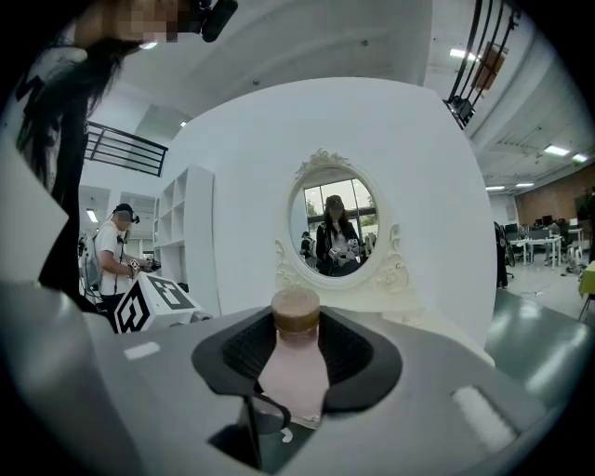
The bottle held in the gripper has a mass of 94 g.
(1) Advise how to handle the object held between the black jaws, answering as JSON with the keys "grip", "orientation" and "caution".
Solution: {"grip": "hold the body gently but firmly from both sides", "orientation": "keep it upright with the cap on top", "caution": "avoid squeezing too hard or knocking it against the mirror"}
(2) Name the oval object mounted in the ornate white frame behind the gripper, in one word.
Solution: Mirror
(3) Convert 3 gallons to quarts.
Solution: 12 quarts
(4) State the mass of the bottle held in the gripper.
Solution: 94 g
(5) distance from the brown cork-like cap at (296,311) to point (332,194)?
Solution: 0.656m
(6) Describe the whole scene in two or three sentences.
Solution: A gripper with black jaws holds a pale pink bottle with a brownish cap in front of an ornate white vanity mirror. A person with long dark hair is close by on the left, and another person in a white top stands further back near white shelves. The setting is a bright indoor space with white walls, a railing overhead and desks in the background on the right.
